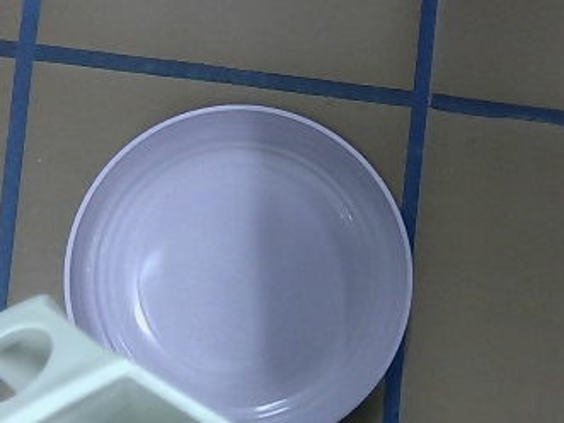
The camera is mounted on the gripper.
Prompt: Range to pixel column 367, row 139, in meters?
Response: 0.487 m.

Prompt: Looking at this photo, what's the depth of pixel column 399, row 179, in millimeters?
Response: 487 mm.

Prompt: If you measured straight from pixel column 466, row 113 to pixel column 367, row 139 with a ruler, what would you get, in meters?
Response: 0.064 m.

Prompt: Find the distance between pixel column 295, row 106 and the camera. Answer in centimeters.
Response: 48.5 cm.

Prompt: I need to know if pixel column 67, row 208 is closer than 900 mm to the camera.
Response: Yes.

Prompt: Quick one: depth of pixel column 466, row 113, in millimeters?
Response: 494 mm.

